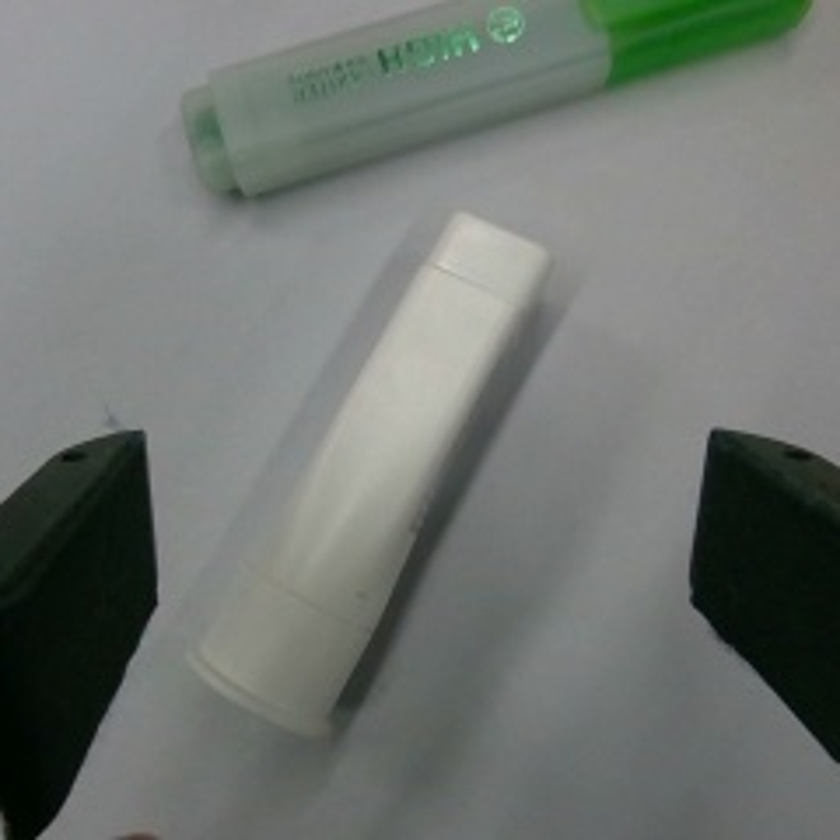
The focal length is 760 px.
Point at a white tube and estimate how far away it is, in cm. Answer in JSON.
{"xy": [285, 642], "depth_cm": 11.8}
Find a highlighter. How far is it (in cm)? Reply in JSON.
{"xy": [449, 68], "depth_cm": 14.4}
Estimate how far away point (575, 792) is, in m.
0.13
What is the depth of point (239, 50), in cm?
16.5
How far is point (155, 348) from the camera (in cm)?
15.4
